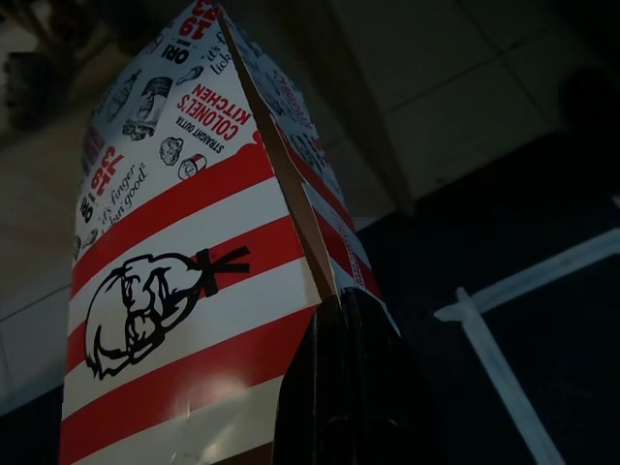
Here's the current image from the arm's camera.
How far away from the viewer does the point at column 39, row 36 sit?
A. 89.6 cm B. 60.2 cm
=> A.
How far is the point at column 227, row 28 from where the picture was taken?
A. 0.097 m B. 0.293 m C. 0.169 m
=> C.
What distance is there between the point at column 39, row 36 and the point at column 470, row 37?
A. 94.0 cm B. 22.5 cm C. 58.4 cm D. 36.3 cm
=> A.
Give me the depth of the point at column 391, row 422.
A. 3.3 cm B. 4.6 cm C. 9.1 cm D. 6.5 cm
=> D.
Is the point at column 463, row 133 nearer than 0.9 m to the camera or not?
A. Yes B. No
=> A.
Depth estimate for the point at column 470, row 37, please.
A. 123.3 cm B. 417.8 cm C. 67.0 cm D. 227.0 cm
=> C.
